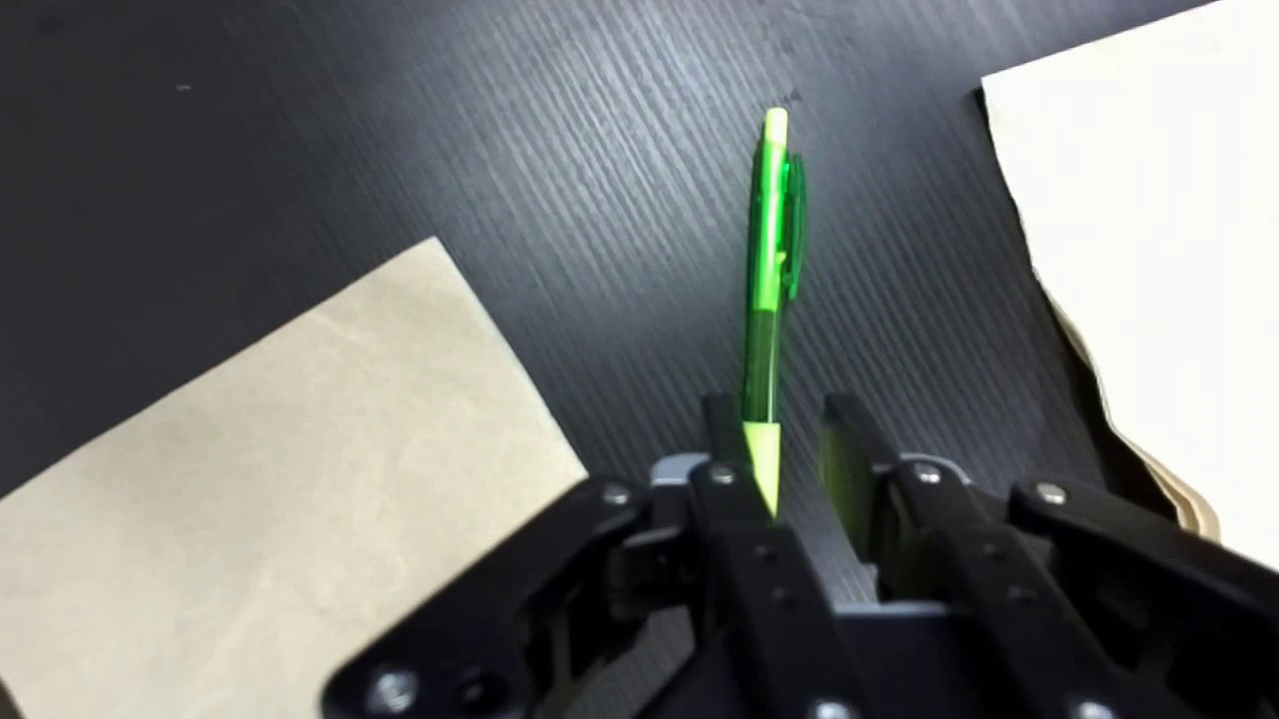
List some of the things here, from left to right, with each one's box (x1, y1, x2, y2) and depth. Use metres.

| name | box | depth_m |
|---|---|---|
| brown paper sheet | [0, 240, 585, 719] | 0.201 |
| green pen | [740, 108, 806, 514] | 0.205 |
| brown paper sheet | [982, 0, 1279, 568] | 0.212 |

